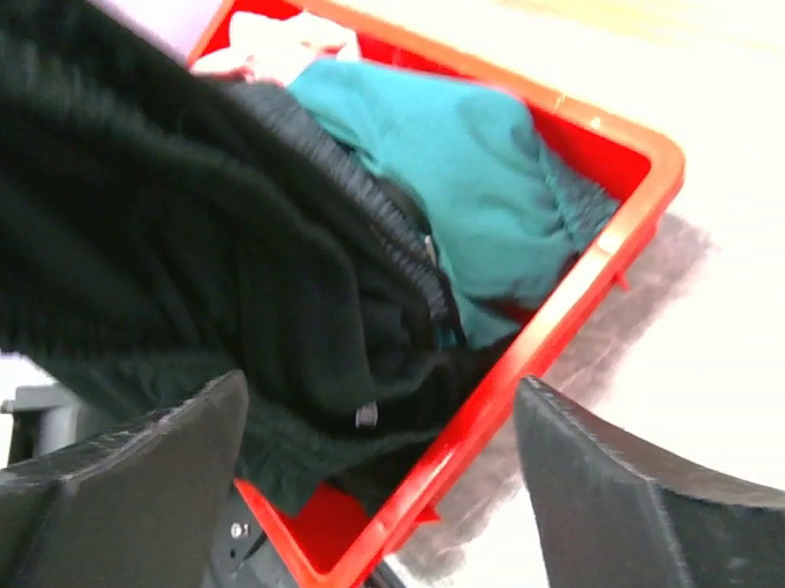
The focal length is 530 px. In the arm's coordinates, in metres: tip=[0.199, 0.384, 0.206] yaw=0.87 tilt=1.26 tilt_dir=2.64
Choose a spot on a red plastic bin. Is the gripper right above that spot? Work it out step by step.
Red plastic bin: pixel (332, 545)
Spot straight below the gripper: (567, 444)
Gap right in the picture ≈ -0.122 m
Gap up in the picture ≈ -0.055 m
Picture right, in the arm's axes = (cos(yaw), sin(yaw)) = (cos(0.87), sin(0.87)) = (0.645, 0.764)
Picture up, in the arm's axes = (-sin(yaw), cos(yaw)) = (-0.764, 0.645)
Move = gap right × picture right + gap up × picture up = -0.122 × (0.645, 0.764) + (-0.055) × (-0.764, 0.645) = (-0.037, -0.129) m
Goal = tip + move = (0.199, 0.384) + (-0.037, -0.129) = (0.162, 0.255) m
Length of the move = √((-0.037)² + (-0.129)²) = 0.134 m
Lined up (within 0.02 m)? 0.134 ≥ 0.02, so no
